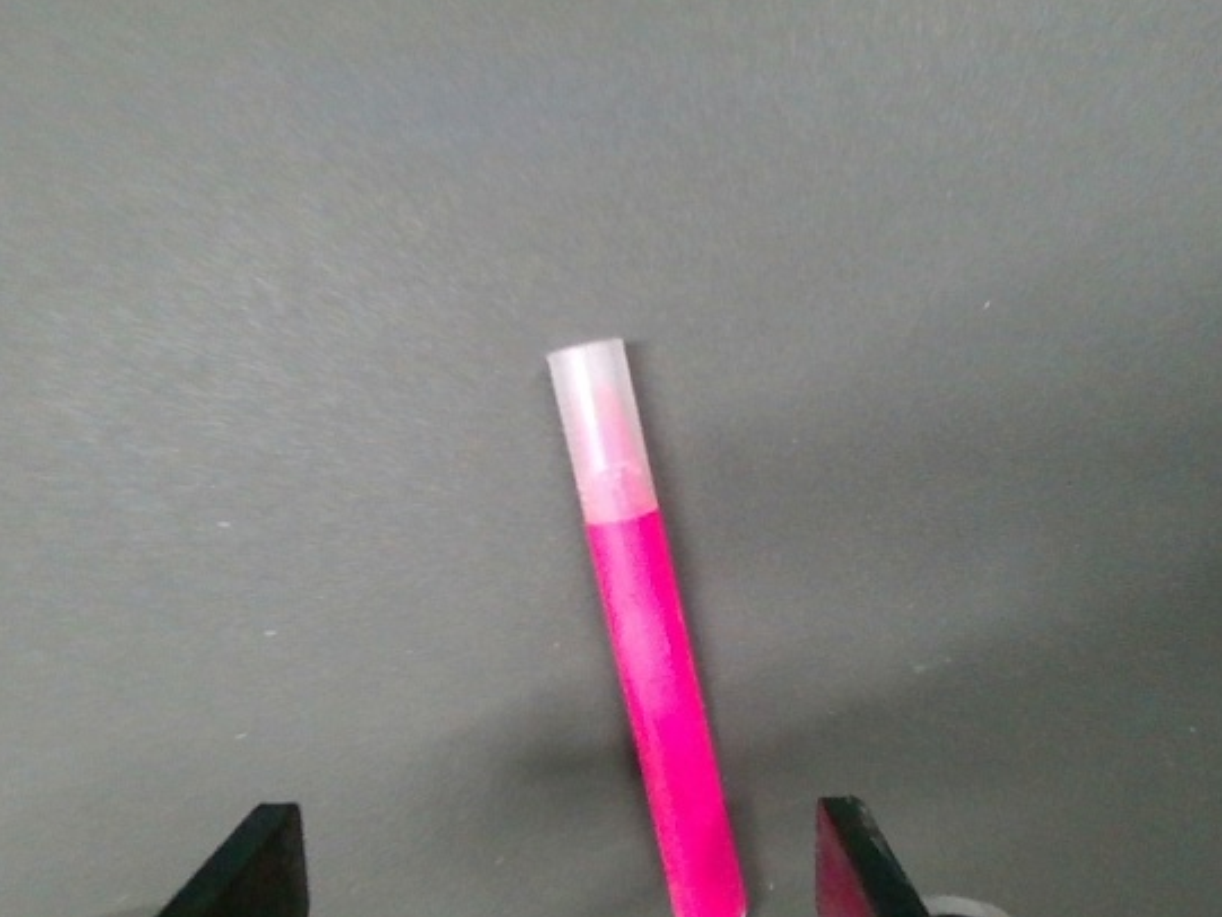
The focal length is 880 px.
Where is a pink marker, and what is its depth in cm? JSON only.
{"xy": [620, 511], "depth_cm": 18.2}
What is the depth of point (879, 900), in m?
0.116
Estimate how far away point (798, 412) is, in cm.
18.4
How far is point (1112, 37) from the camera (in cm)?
17.0
